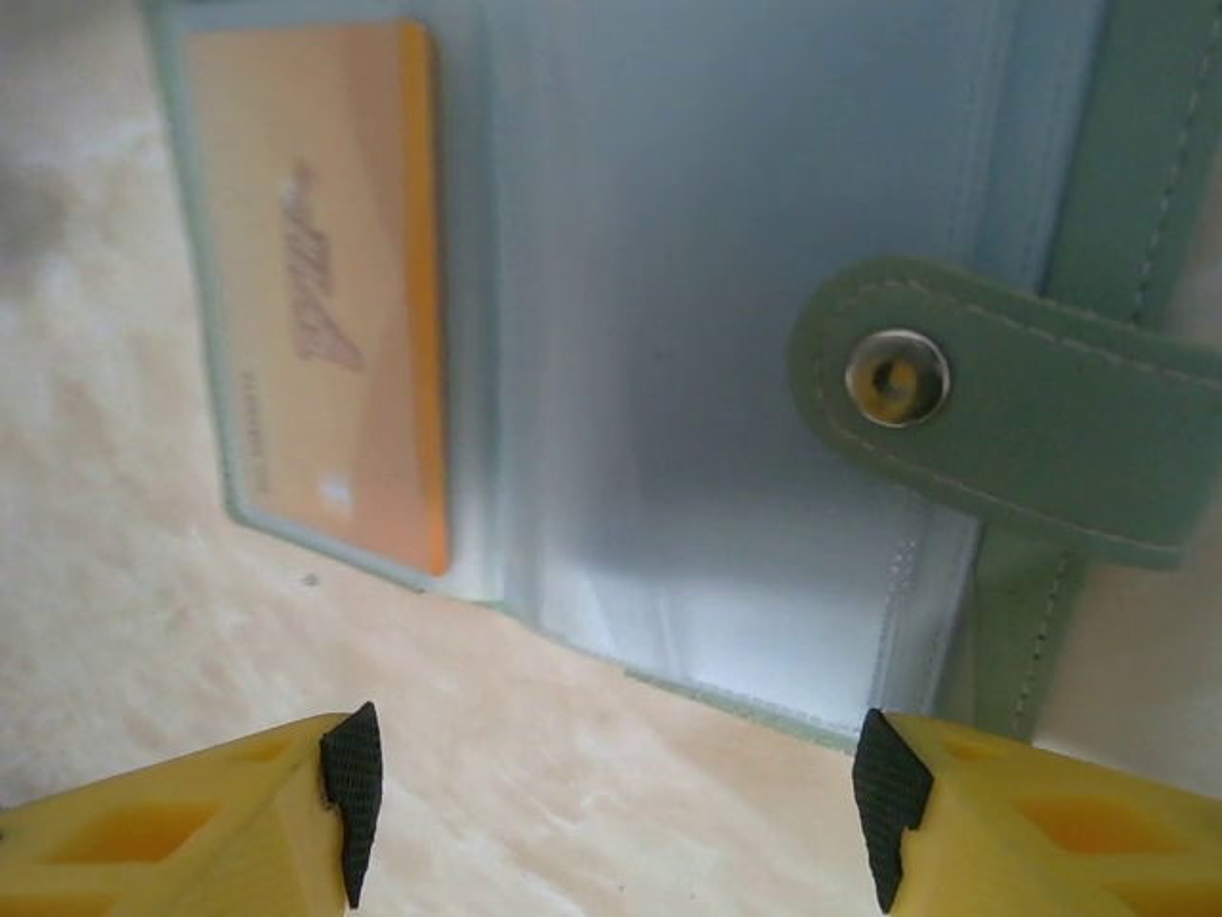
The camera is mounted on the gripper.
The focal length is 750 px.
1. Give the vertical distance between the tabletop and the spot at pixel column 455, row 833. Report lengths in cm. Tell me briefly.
It's 0.0 centimetres up.
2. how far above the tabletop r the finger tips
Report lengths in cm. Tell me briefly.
The drop is 2.5 centimetres.
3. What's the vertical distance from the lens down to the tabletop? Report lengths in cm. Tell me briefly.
The camera is at 8.7 centimetres.
